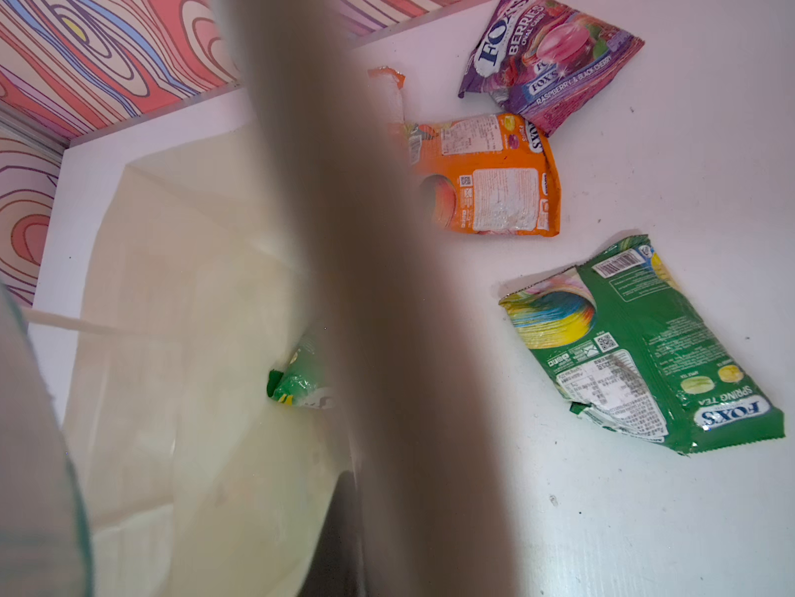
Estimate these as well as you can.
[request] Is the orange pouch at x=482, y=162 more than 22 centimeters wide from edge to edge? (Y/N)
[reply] N.
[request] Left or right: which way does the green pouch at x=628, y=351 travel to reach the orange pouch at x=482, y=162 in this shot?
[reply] Left.
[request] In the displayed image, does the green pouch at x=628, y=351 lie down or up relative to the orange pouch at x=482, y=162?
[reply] Down.
